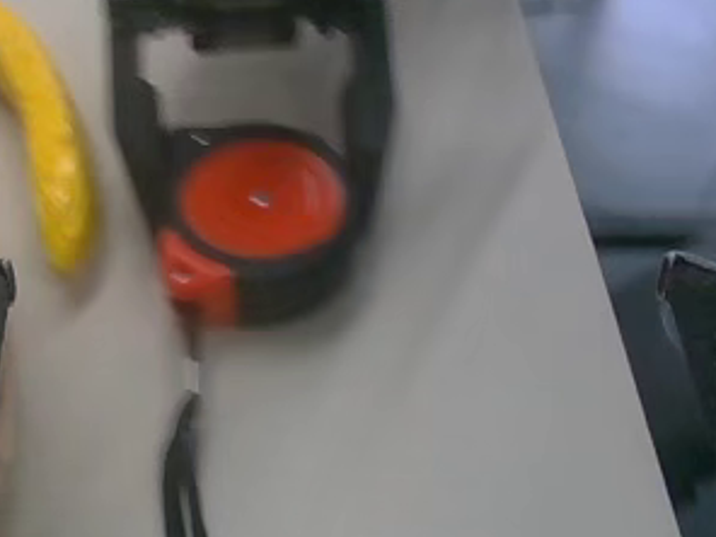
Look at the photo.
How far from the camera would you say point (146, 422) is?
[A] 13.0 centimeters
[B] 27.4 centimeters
B
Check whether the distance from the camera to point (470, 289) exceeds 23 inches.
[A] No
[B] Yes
A
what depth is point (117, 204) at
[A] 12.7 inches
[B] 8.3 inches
A
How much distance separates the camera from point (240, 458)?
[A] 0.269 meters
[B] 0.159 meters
A
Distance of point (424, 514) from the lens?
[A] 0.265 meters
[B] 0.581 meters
A
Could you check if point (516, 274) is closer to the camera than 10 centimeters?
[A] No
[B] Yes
A
